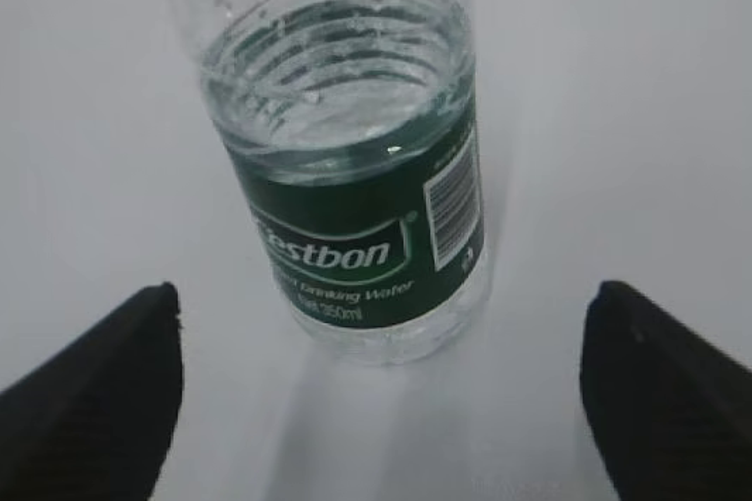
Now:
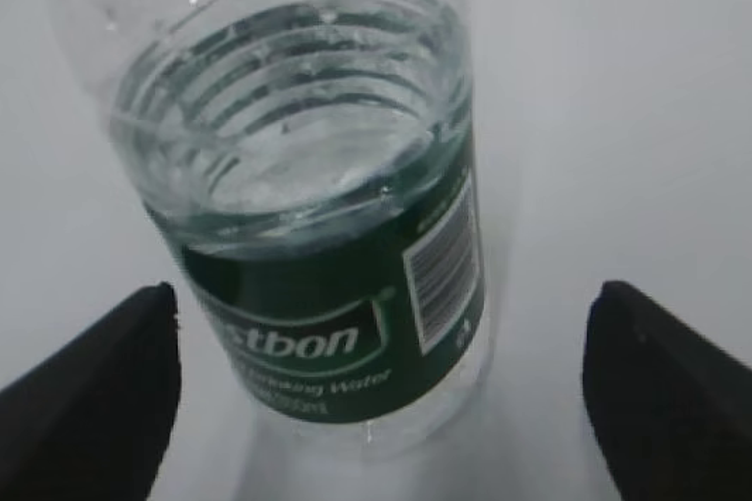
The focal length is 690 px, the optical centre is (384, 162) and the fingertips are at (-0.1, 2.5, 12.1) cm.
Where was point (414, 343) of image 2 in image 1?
[430, 260]
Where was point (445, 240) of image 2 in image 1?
[454, 178]
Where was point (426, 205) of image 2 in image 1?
[441, 148]
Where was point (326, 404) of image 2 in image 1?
[361, 310]
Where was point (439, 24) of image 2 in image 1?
[448, 16]
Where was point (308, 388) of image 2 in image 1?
[348, 296]
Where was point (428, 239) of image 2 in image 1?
[442, 175]
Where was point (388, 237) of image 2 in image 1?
[414, 170]
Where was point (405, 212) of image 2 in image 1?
[425, 152]
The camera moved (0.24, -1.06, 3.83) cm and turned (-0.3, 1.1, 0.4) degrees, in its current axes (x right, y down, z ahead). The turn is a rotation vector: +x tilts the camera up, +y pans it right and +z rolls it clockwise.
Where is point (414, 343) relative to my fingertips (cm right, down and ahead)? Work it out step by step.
Match in image 1: (430, 260)
Lens distortion: small
Corrected for the turn = (430, 260) rotated by (0.3, -1.1, -0.4) degrees = (417, 256)
Shift in y = 256 - 343 = -87 px
Pixels from centre = 256 - 162 = 94 px
Depth = (focal length * move down - pixels from centre * move ahead) / shift = (690 * (-1.06) - 94 * 3.83) / (-87) = (-731.4 - 360.02) / (-87) = -1091.42 / (-87) = 12.5 cm
Right of the camera = (x - centre x) * depth / focal length = (414 - 384) * 12.5 / 690 = 0.5 cm
Down from the camera = (y - centre y) * depth / focal length = (343 - 162) * 12.5 / 690 = 3.3 cm
From the fingertips = (right, down, depth) - fingertips = (0.5, 3.3, 12.5) - (-0.1, 2.5, 12.1) = (0.6, 0.8, 0.4) cm
Is that point where the fingertips would close? yes
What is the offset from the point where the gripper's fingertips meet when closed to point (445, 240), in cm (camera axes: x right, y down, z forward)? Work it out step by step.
Match in image 1: (454, 178)
Lens distortion: small
Corrected for the turn = (454, 178) rotated by (0.3, -1.1, -0.4) degrees = (441, 174)
Shift in y = 174 - 240 = -66 px
Pixels from centre = 174 - 162 = 12 px
Depth = (focal length * move down - pixels from centre * move ahead) / shift = (690 * (-1.06) - 12 * 3.83) / (-66) = (-731.4 - 45.96) / (-66) = -777.36 / (-66) = 11.8 cm
Right of the camera = (x - centre x) * depth / focal length = (445 - 384) * 11.8 / 690 = 1.0 cm
Down from the camera = (y - centre y) * depth / focal length = (240 - 162) * 11.8 / 690 = 1.3 cm
From the fingertips = (right, down, depth) - fingertips = (1.0, 1.3, 11.8) - (-0.1, 2.5, 12.1) = (1.1, -1.2, -0.3) cm
Is that point where the fingertips would close? maybe
